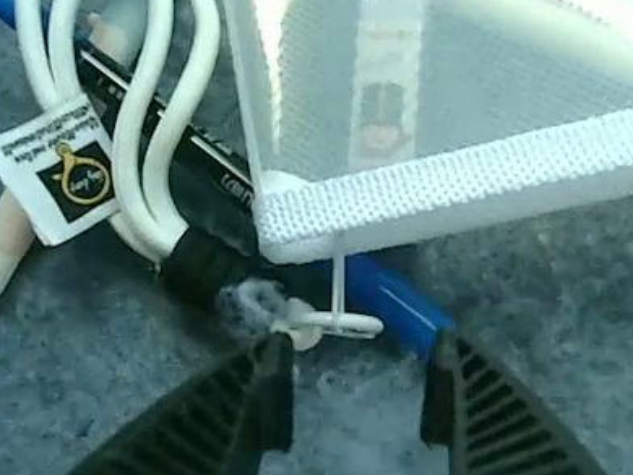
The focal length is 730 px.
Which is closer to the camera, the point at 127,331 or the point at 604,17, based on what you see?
the point at 604,17

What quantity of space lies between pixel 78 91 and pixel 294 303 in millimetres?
73

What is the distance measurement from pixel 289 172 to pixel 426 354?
54 mm

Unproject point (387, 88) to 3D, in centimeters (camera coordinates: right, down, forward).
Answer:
(1.5, -3.3, 15.9)

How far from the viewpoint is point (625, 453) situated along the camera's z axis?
0.548 ft

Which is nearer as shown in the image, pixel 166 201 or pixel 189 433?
pixel 189 433

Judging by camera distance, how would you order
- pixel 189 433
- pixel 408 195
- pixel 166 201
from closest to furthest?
pixel 189 433 → pixel 408 195 → pixel 166 201

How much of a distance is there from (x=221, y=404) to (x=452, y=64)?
9.1 centimetres

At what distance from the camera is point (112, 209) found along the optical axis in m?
0.177

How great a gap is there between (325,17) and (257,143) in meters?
0.033

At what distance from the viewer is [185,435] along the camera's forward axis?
0.102 metres

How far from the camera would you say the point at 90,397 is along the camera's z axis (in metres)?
0.194

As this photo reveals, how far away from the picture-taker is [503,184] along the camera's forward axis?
138mm

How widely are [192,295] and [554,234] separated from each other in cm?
8.7

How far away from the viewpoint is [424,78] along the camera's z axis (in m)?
0.159

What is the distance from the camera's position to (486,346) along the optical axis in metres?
0.175

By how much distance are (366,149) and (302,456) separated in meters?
0.078

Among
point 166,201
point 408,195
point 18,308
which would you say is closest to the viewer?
point 408,195

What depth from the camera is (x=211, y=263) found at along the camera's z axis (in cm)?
17.0

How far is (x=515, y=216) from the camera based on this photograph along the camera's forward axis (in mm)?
146

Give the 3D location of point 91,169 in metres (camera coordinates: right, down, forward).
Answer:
(-0.053, -0.016, 0.175)

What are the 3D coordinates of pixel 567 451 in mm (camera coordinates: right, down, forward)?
(33, 28, 96)

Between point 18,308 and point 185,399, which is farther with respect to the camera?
point 18,308
